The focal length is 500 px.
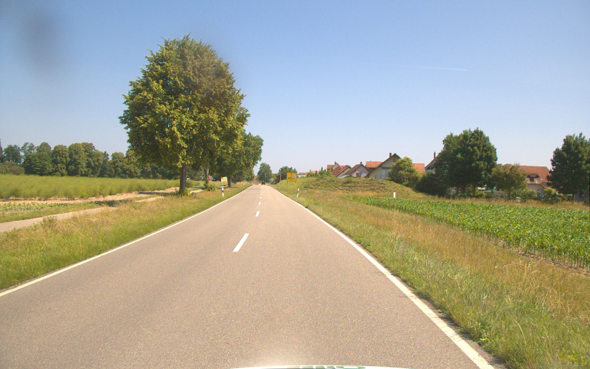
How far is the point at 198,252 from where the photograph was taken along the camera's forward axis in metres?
11.1

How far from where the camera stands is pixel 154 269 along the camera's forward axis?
8.91 meters

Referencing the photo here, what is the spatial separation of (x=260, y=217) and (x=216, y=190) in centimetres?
3706

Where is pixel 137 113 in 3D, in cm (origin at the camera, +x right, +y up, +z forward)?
(-1194, 479, 3640)

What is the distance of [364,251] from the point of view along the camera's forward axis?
11.1 m

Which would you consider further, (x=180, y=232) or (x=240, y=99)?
(x=240, y=99)

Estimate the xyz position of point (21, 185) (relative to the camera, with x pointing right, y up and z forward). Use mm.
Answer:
(-23867, -317, 42492)

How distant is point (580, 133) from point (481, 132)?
13.6m

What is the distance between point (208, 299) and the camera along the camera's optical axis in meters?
6.63

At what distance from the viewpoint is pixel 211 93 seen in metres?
36.7

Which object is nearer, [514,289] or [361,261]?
[514,289]

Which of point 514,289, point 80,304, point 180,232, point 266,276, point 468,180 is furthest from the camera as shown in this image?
point 468,180

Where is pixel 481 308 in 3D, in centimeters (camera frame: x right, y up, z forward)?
(194, -129, 529)

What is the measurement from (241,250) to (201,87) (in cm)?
2684

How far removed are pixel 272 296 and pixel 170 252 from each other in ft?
16.2

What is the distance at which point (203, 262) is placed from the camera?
9707mm

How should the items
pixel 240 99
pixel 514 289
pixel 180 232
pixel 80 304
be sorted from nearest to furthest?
1. pixel 80 304
2. pixel 514 289
3. pixel 180 232
4. pixel 240 99

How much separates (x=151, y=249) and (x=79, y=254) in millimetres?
1732

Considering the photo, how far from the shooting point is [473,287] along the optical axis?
6.77m

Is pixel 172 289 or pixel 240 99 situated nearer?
pixel 172 289

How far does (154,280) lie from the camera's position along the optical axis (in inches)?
315

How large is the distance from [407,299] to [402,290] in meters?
0.72

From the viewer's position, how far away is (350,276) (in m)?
8.19
